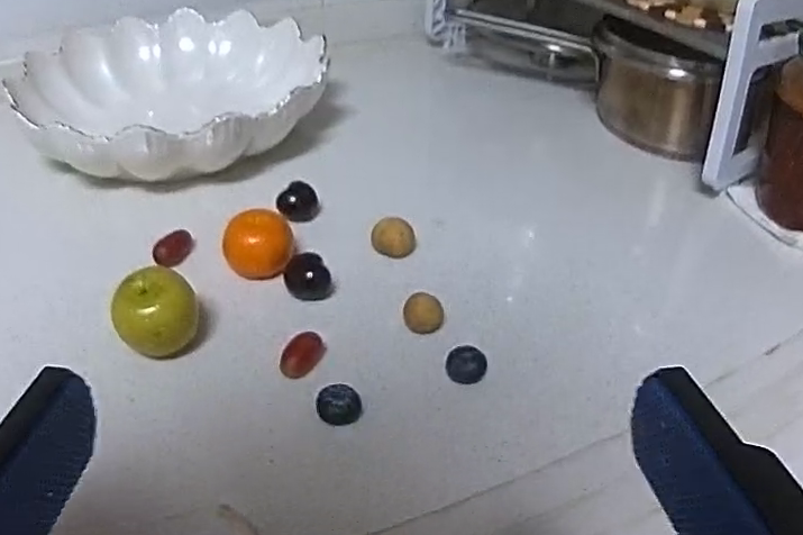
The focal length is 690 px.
Turn this picture through a full turn: is the green apple then on the right or left of it? Format: JSON
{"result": "left"}
Is a leftward sweep from the image centre the one that risks meeting the green apple? Format: JSON
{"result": "yes"}
